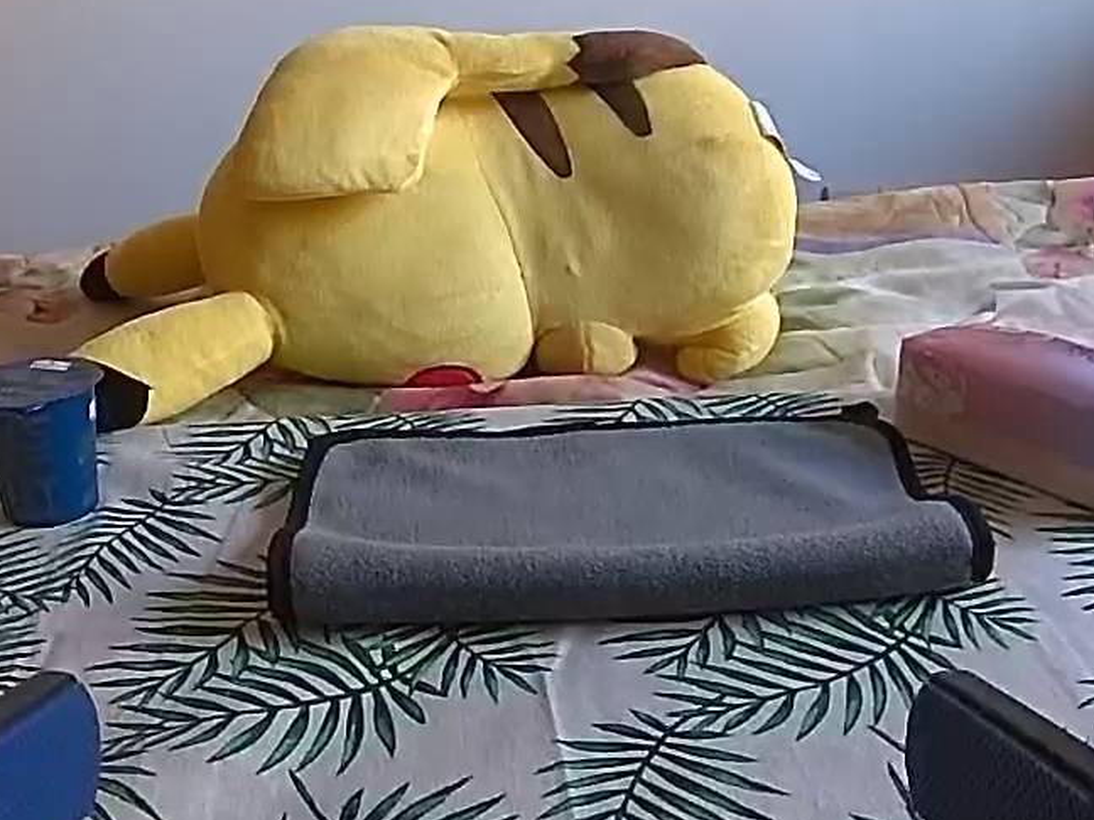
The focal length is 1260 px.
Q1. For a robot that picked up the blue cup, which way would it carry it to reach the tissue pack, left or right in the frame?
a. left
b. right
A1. b

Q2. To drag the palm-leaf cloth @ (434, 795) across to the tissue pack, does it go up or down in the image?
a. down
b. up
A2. b

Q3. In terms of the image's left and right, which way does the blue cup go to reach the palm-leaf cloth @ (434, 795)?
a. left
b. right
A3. b

